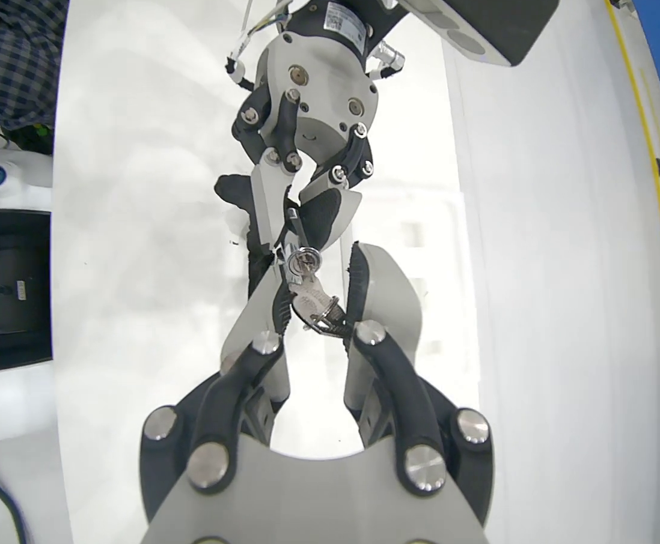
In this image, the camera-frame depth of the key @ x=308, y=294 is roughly 5.5 inches.
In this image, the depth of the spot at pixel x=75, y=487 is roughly 12.3 inches.
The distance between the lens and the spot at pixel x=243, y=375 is 3.0 inches.
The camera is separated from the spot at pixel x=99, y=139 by 13.4 inches.
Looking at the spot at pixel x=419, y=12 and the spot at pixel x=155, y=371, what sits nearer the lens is the spot at pixel x=419, y=12.
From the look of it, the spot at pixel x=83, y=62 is 13.2 inches from the camera.
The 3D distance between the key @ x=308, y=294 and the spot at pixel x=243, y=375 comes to 2.7 inches.
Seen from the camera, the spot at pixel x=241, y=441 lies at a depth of 2.5 inches.
